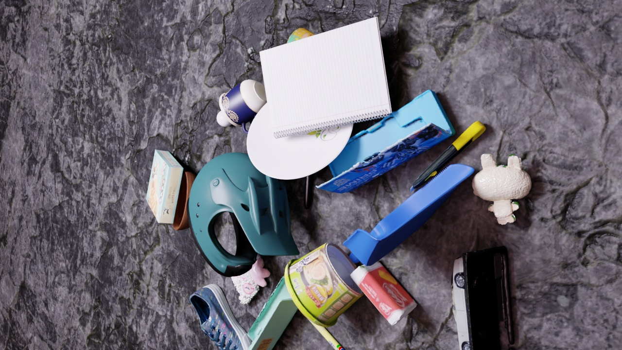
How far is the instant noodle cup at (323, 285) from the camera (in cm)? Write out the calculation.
Edge pixels: (300, 257), (334, 324)
True span parallel to the image plane ≈ 14.3 cm
Apparent span = sqrt((334 - 300)^2 + (324 - 257)^2) = 75 px
Focal length ≈ 450 px
Depth = focal length * true span / apparent span = 450 * 14.3 / 75 = 85.8 cm
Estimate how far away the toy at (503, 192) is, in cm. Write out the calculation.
Edge pixels: (510, 155), (510, 223)
True span parallel to the image plane ≈ 10.7 cm
Apparent span = 223 - 155 = 68 px
Depth = focal length * true span / apparent span = 450 * 10.7 / 68 = 70.8 cm
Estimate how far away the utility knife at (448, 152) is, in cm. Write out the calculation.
Edge pixels: (410, 189), (482, 123)
True span parallel to the image plane ≈ 16.9 cm
Apparent span = sqrt((482 - 410)^2 + (189 - 123)^2) = 98 px
Depth = focal length * true span / apparent span = 450 * 16.9 / 98 = 77.6 cm
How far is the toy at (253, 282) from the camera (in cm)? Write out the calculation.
Edge pixels: (238, 297), (270, 272)
True span parallel to the image plane ≈ 9.2 cm
Apparent span = sqrt((270 - 238)^2 + (297 - 272)^2) = 41 px
Depth = focal length * true span / apparent span = 450 * 9.2 / 41 = 101.0 cm
